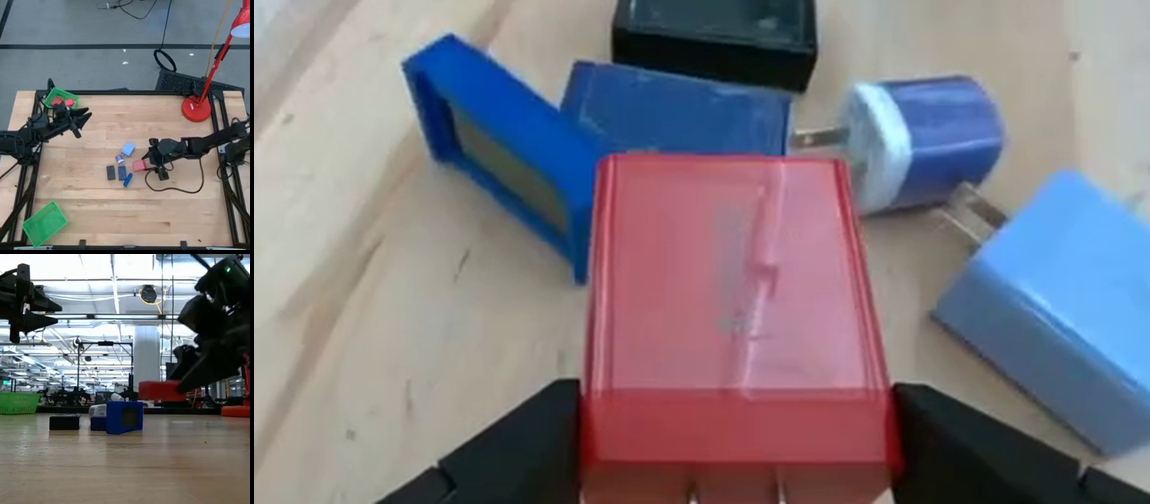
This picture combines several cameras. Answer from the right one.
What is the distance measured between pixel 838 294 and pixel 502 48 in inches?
6.16

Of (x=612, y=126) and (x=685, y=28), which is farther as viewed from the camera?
(x=685, y=28)

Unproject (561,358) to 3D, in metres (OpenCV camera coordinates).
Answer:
(-0.034, 0.025, 0.164)

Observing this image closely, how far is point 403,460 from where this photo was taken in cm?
14.5

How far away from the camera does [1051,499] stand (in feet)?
0.22

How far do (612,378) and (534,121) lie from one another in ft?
0.27

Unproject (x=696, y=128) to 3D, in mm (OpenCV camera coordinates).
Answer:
(-2, -33, 187)

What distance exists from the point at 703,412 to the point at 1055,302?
9.9 centimetres

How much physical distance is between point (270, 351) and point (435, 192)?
0.06 metres

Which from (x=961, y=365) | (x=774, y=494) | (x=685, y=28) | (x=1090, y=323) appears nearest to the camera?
(x=774, y=494)

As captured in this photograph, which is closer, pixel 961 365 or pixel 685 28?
pixel 961 365

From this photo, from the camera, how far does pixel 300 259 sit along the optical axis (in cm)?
16.9

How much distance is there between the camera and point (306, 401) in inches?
5.90

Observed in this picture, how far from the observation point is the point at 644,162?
0.394ft

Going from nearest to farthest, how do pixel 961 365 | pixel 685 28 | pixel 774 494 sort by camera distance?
pixel 774 494 < pixel 961 365 < pixel 685 28

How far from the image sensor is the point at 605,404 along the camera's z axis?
93 millimetres

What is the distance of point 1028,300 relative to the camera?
6.17 inches

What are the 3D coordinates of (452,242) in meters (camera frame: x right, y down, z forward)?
(-0.065, -0.002, 0.177)

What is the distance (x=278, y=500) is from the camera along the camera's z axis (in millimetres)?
138

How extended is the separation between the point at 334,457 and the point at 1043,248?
0.17 m

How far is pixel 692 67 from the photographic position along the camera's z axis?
215mm

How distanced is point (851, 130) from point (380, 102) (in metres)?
0.14

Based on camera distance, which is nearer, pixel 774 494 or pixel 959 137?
pixel 774 494
